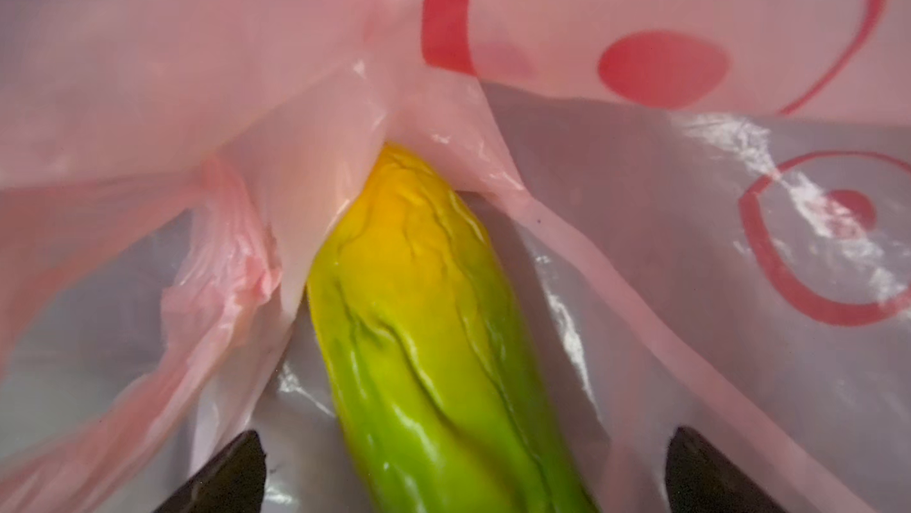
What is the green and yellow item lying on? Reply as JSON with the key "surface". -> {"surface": "thin plastic bag with red markings"}
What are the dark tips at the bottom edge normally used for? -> They are gripper fingers, used for grasping and holding objects.
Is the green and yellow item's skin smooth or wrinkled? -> Its skin is wrinkled, with creases running along it.
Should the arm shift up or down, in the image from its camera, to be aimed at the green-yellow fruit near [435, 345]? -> Up
